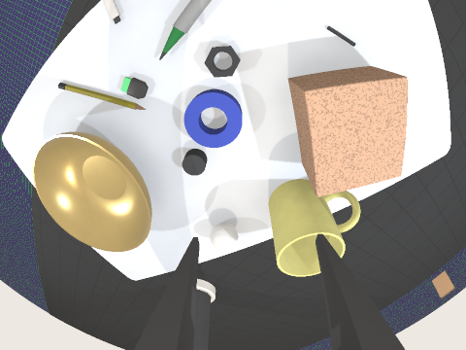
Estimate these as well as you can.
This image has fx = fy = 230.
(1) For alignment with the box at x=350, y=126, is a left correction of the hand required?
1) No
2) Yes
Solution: 1)
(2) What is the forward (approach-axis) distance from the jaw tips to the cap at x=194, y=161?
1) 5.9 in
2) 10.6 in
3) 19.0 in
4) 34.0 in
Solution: 1)
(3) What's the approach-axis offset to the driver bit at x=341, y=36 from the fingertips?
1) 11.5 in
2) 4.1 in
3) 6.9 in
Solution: 3)
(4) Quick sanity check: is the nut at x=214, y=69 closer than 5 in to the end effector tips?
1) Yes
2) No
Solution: 2)
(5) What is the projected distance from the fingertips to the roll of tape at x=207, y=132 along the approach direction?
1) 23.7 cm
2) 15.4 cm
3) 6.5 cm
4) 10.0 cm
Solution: 2)
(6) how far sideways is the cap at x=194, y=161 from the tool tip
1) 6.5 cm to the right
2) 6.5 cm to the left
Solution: 2)
